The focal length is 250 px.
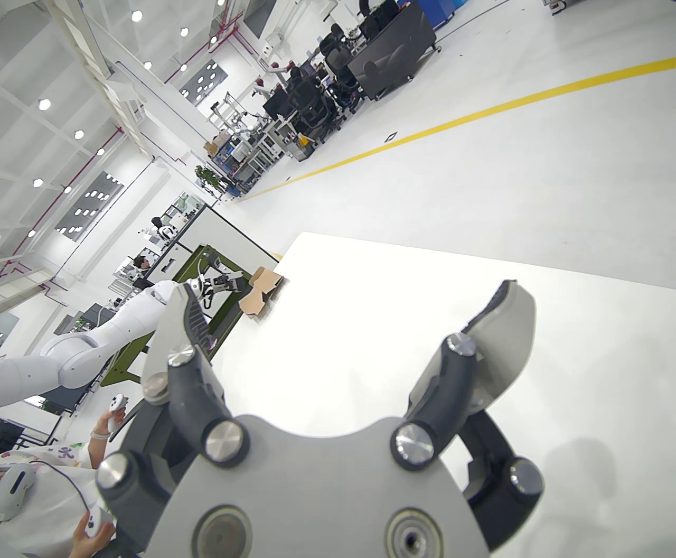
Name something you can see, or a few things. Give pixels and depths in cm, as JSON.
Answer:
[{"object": "carton", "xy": [261, 291], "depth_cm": 74.2}]

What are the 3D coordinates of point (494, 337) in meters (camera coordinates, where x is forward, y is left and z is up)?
(0.077, -0.050, -0.024)

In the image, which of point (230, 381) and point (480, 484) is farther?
point (230, 381)

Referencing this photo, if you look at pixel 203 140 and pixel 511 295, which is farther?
pixel 203 140

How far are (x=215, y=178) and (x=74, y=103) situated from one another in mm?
2812

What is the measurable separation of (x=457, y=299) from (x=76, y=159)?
7575mm

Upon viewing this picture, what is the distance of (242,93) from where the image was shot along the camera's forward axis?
589.6cm

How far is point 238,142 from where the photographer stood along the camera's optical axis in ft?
17.54

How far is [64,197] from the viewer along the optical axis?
4.76m

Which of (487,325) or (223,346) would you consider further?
(223,346)

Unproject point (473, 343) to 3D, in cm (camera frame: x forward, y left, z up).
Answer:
(7.6, -4.3, -2.5)

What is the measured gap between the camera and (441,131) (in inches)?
76.10

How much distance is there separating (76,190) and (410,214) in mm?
6926

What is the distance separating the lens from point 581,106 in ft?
3.75

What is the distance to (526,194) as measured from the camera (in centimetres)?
108.7

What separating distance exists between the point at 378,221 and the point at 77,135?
6705mm

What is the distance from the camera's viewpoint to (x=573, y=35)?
149.4 centimetres

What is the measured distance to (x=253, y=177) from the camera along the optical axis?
18.557 feet
